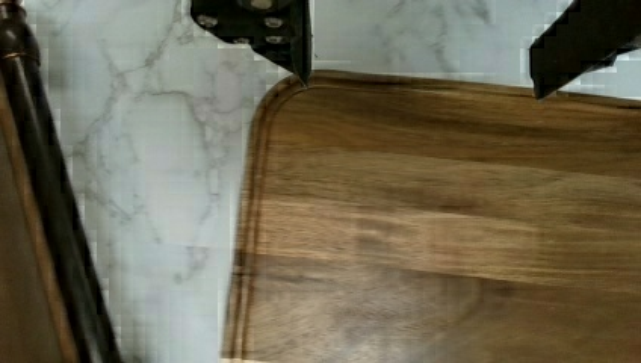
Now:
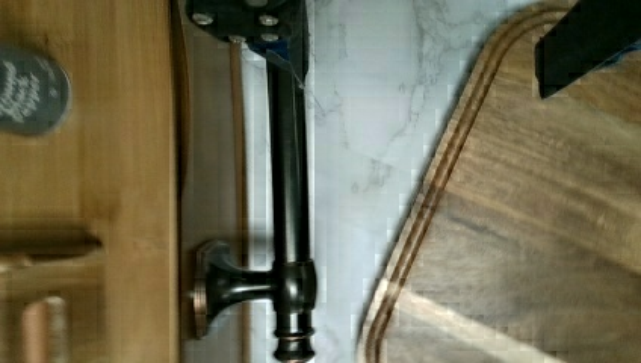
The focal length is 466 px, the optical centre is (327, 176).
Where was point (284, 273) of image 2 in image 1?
out of view
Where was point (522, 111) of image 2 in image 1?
[299, 167]
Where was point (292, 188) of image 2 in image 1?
[86, 299]
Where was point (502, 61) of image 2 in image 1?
[270, 132]
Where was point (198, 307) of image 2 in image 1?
out of view
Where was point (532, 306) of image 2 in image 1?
[361, 333]
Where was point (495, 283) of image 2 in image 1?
[323, 324]
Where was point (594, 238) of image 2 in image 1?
[392, 255]
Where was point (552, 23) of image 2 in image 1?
[302, 91]
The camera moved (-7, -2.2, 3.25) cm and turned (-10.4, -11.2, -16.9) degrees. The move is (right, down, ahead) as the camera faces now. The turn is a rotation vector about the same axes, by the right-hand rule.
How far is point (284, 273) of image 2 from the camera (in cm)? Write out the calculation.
Match in image 1: out of view, so can't triangulate
Depth by eye ≈ 25.8 cm
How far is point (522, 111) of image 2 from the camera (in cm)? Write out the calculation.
Match in image 1: (299, 167)
Lens distortion: small
Corrected for the turn = (299, 167) rotated by (10.4, 11.2, 16.9) degrees = (407, 87)
Disparity in x = 407 - 522 = -115 px
Pixels from centre = 407 - 327 = 80 px
Depth = (focal length × move right - pixels from centre × move ahead) / disparity = (466 × (-7) - 80 × 3.25) / (-115) = (-3262 - 260) / (-115) = -3522 / (-115) = 30.6 cm
